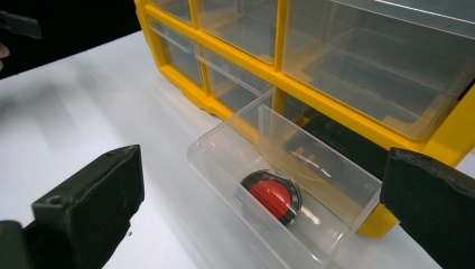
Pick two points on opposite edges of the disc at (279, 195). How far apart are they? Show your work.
Physical span ~ 5.5 cm
Edge pixels: (255, 171), (297, 213)
Apparent span = sqrt((297 - 255)**2 + (213 - 171)**2) = 59 px
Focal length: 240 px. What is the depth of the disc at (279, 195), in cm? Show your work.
Distance = focal length * physical span / apparent span = 240 * 5.5 / 59 = 22.4 cm
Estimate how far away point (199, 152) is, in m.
0.17
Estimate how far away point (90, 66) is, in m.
0.47
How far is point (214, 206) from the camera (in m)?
0.26
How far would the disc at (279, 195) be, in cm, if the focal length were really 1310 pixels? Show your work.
Distance = focal length * physical span / apparent span = 1310 * 5.5 / 59 = 122.1 cm
